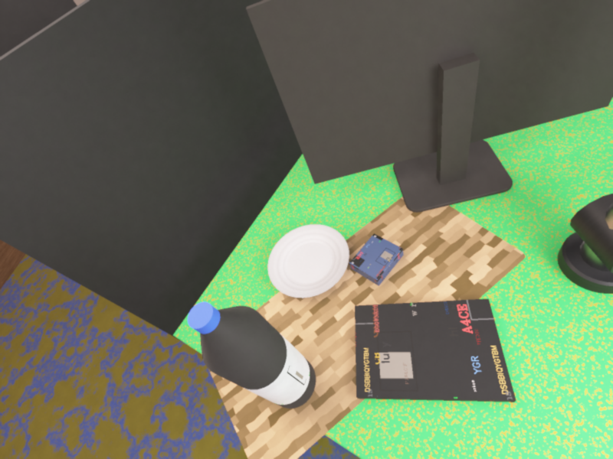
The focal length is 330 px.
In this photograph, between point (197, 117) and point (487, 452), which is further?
point (197, 117)

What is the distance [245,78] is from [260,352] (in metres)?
0.782

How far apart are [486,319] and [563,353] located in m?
0.111

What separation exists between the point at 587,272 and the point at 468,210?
0.226m

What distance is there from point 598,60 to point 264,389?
757mm

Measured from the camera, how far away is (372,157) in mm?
698

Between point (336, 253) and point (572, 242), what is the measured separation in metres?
0.415

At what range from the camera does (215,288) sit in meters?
0.767

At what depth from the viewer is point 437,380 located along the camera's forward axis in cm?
52.0

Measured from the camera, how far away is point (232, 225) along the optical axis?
103.3 centimetres

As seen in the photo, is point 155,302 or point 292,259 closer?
point 292,259

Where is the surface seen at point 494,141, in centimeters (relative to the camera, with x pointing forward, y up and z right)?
(78.4, 20.8, 44.2)

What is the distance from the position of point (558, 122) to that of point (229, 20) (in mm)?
820

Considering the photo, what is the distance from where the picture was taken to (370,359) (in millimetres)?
566

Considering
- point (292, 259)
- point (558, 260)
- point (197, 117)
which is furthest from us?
point (197, 117)

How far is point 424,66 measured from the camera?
553 mm

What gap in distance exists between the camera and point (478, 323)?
55.0cm

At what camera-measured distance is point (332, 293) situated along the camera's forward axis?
2.209 feet

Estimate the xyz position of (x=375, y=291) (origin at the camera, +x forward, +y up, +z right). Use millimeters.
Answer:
(650, -120, 133)

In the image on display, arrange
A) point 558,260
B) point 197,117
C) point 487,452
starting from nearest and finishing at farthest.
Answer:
point 487,452 < point 558,260 < point 197,117

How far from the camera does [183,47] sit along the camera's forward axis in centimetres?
75.0

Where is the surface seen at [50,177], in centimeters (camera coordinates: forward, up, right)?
(60.4, 9.4, -46.2)
